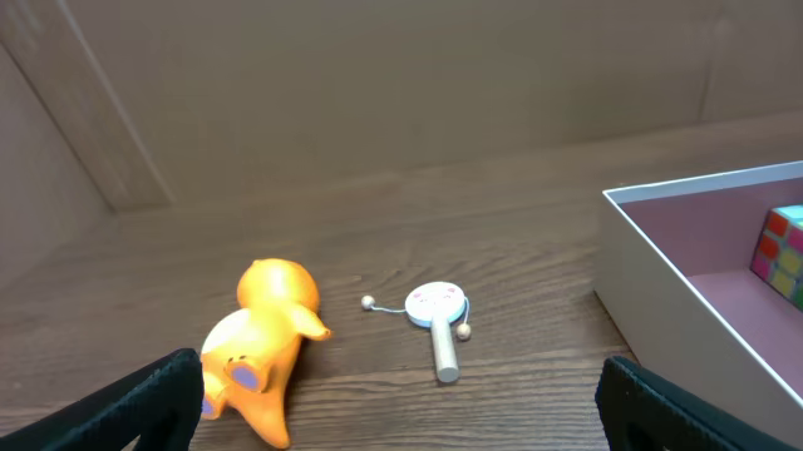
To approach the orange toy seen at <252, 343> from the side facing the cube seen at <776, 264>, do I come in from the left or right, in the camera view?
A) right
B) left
A
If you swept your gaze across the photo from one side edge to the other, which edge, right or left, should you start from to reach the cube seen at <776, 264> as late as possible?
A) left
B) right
A
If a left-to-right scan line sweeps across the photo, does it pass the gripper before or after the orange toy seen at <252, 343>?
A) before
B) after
B
